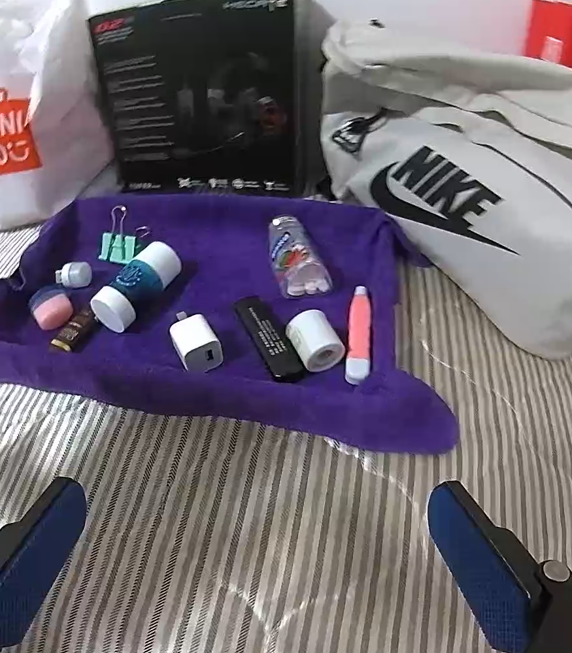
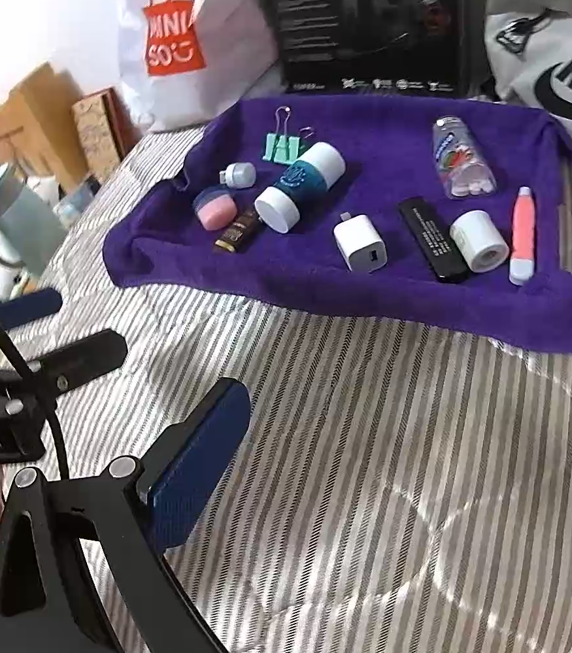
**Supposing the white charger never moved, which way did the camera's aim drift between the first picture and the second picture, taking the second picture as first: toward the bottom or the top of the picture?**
the top

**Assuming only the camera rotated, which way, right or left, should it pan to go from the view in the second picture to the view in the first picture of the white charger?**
right

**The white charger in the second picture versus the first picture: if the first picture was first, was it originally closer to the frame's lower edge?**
yes

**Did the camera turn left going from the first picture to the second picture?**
yes

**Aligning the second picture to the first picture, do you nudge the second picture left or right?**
left

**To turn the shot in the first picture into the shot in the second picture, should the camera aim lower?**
yes

